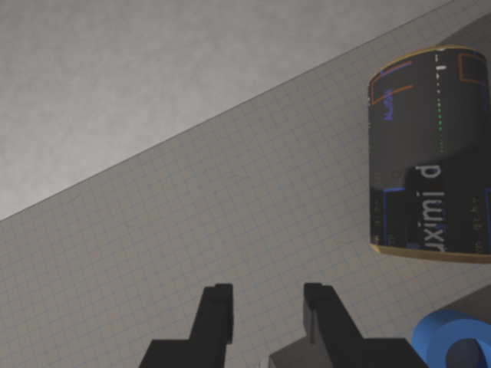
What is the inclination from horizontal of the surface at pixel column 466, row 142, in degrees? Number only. 6
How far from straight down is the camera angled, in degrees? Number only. 11
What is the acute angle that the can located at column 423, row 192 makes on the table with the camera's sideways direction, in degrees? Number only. 87
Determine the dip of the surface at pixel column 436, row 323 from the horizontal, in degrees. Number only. 90
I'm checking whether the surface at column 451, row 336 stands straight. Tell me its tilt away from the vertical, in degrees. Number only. 90
